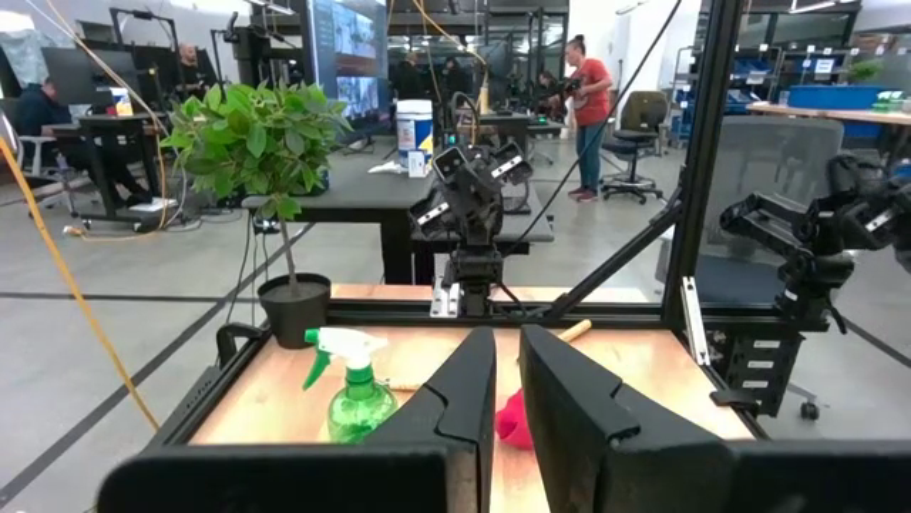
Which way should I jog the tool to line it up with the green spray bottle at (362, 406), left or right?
Left

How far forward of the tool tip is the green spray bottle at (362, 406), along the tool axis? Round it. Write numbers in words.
Thirty-three centimetres

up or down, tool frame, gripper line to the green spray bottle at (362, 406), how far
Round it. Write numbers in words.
Twenty-seven centimetres down

